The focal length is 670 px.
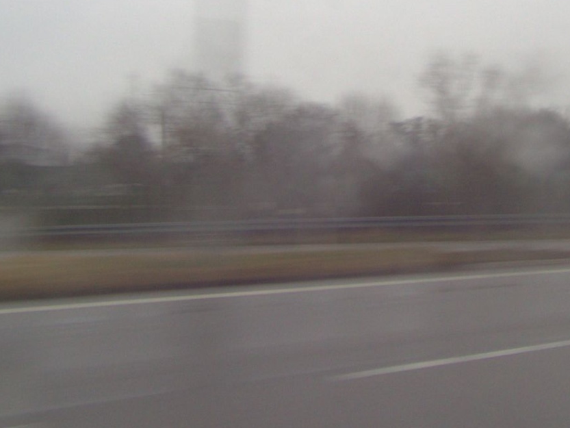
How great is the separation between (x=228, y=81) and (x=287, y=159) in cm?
1554

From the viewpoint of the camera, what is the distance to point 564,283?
9588mm

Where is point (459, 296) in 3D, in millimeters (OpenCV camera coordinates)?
(2320, 1050, 8865)

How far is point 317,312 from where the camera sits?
754 cm

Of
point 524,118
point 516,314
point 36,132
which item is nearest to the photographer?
point 516,314

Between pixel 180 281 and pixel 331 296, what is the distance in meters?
2.30

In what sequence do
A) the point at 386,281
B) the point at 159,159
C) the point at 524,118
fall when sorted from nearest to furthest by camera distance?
the point at 386,281 → the point at 159,159 → the point at 524,118

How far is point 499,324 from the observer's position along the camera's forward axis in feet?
23.3

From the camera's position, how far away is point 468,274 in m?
11.0

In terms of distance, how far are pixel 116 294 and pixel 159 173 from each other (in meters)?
17.8

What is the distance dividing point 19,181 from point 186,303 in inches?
992

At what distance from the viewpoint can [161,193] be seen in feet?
84.9

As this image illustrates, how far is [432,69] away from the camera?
3850cm

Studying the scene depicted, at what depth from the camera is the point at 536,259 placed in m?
12.6

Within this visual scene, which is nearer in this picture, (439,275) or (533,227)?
(439,275)

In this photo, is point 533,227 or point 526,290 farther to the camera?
point 533,227

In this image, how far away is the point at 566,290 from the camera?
9.20 m

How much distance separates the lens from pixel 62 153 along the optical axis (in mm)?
32983

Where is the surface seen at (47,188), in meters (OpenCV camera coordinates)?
(-9.61, -1.00, 28.06)

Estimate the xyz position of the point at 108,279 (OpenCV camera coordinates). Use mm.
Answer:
(-2441, 858, 9594)

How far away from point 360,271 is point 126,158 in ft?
58.6

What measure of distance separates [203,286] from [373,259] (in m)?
3.51
